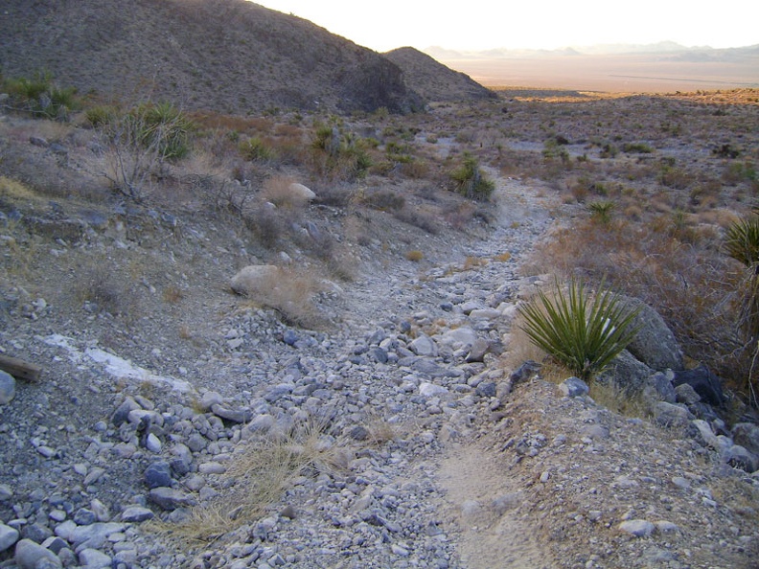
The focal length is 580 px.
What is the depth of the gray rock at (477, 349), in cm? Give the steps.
Edges: (482, 338), (470, 363)
Actual size ≈ 29.1 cm
Size in the image = √((482 - 470)² + (363 - 338)²) = 28 px
Distance from the camera = focal length × actual size / size in the image = 580 × 29.1 / 28 = 602.8 cm
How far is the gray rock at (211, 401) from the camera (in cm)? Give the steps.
Edges: (200, 400), (223, 400)
Actual size ≈ 19.2 cm
Size in the image = 223 - 200 = 23 px
Distance from the camera = focal length × actual size / size in the image = 580 × 19.2 / 23 = 484.2 cm
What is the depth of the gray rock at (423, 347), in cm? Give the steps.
Edges: (409, 346), (437, 346)
Actual size ≈ 30.7 cm
Size in the image = 437 - 409 = 28 px
Distance from the camera = focal length × actual size / size in the image = 580 × 30.7 / 28 = 635.9 cm
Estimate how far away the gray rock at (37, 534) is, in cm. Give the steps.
Edges: (24, 527), (50, 536)
Actual size ≈ 15.7 cm
Size in the image = √((50 - 24)² + (536 - 527)²) = 28 px
Distance from the camera = focal length × actual size / size in the image = 580 × 15.7 / 28 = 325.2 cm
